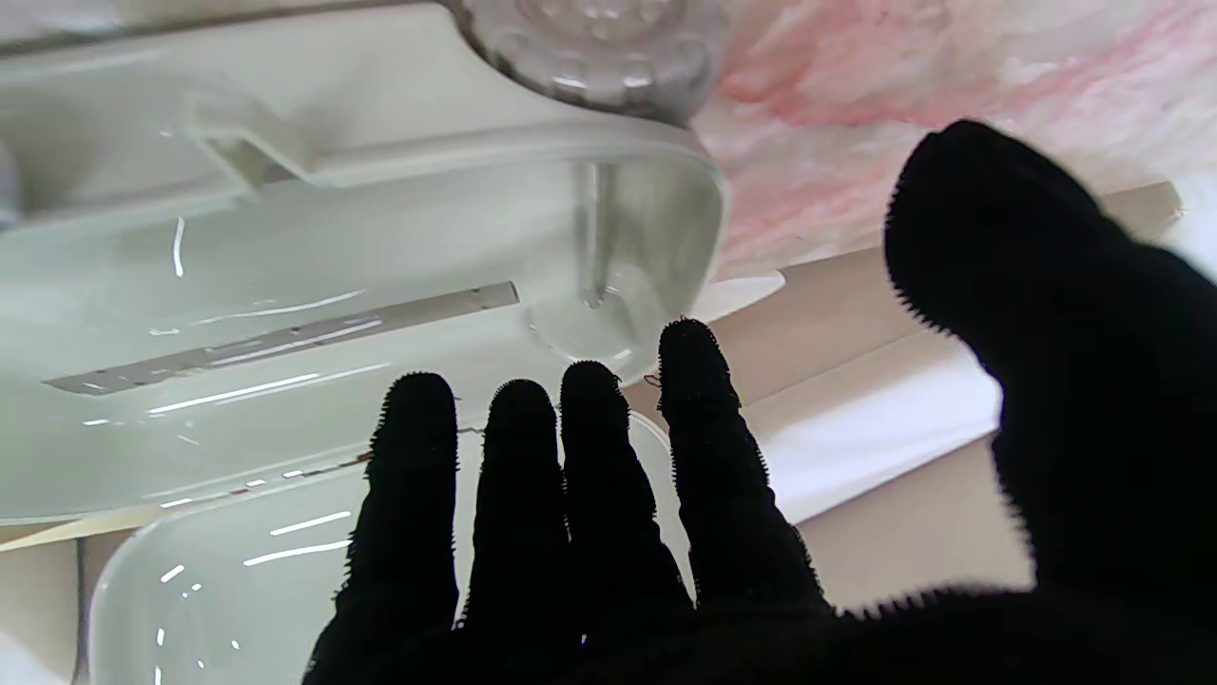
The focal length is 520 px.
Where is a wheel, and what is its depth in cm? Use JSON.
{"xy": [619, 55], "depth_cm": 10.5}
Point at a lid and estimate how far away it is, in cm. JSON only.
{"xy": [327, 217], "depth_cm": 18.7}
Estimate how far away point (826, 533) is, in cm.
32.7
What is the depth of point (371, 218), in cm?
19.5
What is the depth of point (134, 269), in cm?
18.7
